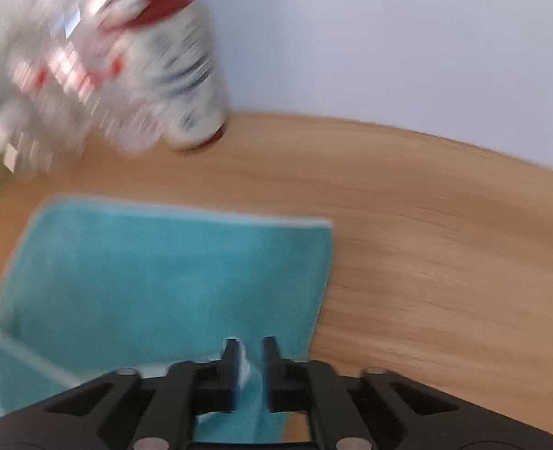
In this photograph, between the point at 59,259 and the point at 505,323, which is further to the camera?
the point at 59,259

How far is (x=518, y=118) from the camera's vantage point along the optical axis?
0.827 feet

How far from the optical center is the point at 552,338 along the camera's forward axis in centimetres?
18.3

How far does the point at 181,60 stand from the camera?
275mm

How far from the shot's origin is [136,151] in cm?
37.6

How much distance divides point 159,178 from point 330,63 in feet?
0.68

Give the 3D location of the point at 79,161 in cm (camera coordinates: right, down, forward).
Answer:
(-26.3, -9.3, 40.3)

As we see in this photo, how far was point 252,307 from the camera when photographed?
0.24 m

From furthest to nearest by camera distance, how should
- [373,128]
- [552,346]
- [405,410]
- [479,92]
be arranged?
[373,128]
[479,92]
[552,346]
[405,410]

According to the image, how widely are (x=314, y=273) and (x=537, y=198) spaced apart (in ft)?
0.77

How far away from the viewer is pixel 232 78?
13.83 inches

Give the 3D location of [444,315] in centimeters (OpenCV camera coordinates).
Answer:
(11.7, 5.9, 21.1)

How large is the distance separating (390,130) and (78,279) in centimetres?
34.0

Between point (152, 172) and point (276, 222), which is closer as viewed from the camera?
point (276, 222)

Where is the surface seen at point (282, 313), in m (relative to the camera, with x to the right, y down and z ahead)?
(0.005, 0.060, 0.230)

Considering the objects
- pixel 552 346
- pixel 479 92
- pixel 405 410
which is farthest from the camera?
pixel 479 92

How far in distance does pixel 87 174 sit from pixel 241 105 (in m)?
0.21

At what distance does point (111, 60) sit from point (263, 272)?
0.830ft

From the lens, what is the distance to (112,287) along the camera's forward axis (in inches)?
10.55

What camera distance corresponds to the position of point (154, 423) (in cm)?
5.8

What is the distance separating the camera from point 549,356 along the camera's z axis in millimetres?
175

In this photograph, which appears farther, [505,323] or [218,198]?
[218,198]

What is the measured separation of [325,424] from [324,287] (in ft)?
0.59
